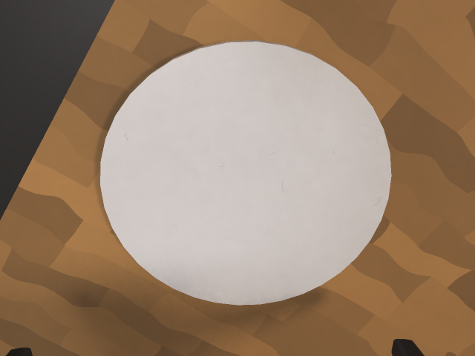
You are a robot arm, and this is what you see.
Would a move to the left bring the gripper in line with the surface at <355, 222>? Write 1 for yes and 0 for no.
0
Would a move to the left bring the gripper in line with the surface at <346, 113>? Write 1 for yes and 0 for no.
0
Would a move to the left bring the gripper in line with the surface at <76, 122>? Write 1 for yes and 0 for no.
1
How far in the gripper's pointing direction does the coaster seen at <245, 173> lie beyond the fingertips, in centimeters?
2.5cm
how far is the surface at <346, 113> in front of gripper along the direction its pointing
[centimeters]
2.4cm
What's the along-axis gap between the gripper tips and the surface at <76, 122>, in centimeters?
3.0cm
